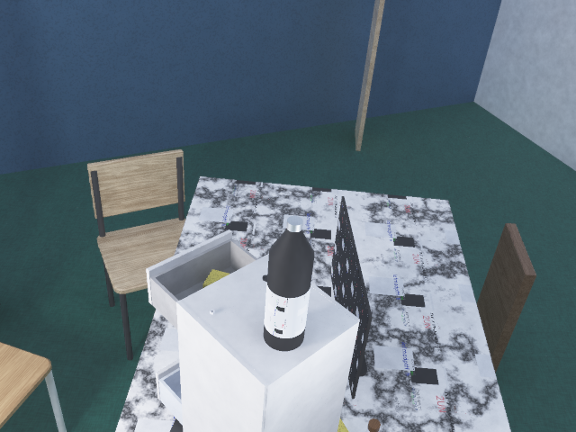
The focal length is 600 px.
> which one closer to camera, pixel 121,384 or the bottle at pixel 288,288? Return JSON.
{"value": "bottle at pixel 288,288"}
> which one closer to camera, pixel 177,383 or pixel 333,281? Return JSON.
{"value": "pixel 177,383"}
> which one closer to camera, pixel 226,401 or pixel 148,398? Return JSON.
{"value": "pixel 226,401"}
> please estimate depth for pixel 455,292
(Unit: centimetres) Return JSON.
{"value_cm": 222}
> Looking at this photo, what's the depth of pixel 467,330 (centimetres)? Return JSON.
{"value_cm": 207}
